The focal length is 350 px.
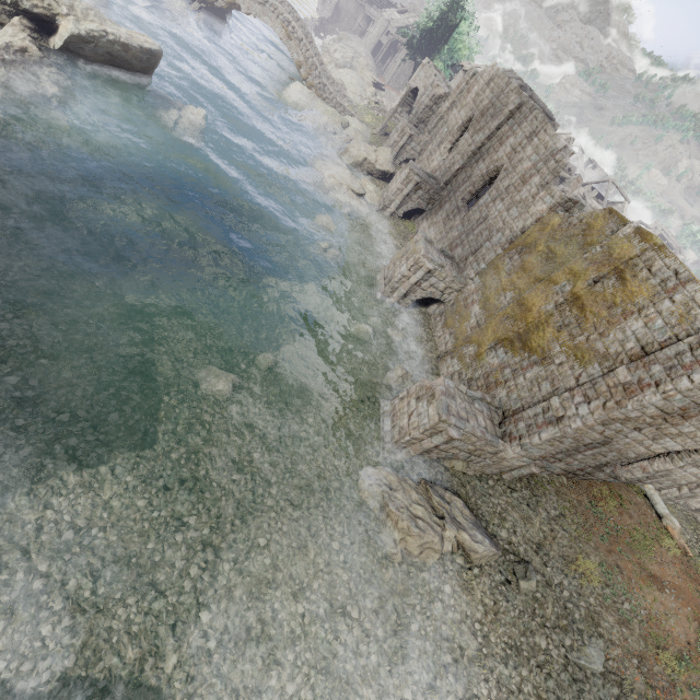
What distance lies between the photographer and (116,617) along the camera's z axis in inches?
286

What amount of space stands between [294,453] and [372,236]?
16.6 metres

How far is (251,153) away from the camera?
2309cm

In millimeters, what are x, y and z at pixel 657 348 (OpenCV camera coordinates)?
(9202, -49, 10461)

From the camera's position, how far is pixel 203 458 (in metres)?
10.1

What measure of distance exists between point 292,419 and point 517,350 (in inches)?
375

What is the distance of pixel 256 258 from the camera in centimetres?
1723

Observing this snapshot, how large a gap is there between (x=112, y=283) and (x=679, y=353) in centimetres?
1773

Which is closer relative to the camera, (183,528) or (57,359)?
(183,528)

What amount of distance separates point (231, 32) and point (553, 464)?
42.5 m

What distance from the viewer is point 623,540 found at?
13680 mm

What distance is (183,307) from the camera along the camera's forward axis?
13.2 metres

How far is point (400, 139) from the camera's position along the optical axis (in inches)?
1199

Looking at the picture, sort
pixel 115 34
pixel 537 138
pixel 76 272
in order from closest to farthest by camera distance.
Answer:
1. pixel 76 272
2. pixel 115 34
3. pixel 537 138

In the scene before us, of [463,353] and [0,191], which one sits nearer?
[0,191]

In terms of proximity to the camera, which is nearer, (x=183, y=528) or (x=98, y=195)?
(x=183, y=528)

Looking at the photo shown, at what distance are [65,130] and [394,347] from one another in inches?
671

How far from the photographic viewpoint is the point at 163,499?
8992mm

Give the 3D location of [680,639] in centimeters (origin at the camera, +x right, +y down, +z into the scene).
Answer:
(1118, 978, 1183)

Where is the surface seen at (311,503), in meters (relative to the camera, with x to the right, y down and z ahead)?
(-1.21, 4.77, 10.88)

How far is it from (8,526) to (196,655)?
15.6 feet

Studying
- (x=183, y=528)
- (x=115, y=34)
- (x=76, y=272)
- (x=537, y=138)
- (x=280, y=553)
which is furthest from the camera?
(x=537, y=138)

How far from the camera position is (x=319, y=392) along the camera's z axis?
1391 cm
